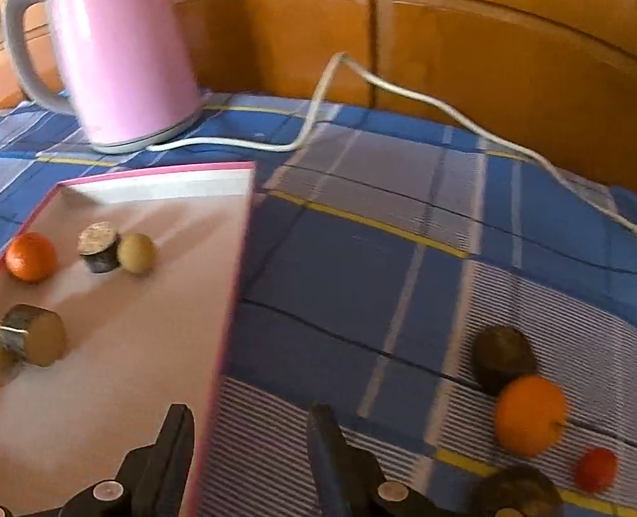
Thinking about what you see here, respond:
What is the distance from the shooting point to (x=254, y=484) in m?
0.161

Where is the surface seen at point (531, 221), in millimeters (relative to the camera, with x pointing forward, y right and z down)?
(324, 193, -38)

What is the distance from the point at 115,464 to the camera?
0.157 meters

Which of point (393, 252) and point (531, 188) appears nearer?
point (393, 252)

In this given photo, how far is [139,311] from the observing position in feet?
0.755

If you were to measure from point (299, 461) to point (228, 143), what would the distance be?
0.315m

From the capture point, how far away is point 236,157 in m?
0.370

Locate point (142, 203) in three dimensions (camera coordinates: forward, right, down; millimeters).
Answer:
(316, -148, -50)

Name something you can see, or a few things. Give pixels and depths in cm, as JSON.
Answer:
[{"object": "pink tray", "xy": [239, 245], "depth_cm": 23.1}, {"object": "small yellow-brown fruit", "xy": [135, 252], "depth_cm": 24.5}, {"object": "orange", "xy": [530, 414], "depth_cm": 16.3}]

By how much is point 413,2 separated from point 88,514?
49.7 centimetres

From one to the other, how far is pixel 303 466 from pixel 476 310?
153 mm

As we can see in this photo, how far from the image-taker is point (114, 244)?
0.251m

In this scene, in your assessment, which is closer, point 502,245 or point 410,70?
point 502,245

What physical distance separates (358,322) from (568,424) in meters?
0.149

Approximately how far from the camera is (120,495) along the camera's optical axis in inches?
2.47

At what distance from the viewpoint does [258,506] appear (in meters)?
0.153

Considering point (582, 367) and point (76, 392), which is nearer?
point (76, 392)

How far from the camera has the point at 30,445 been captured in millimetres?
157
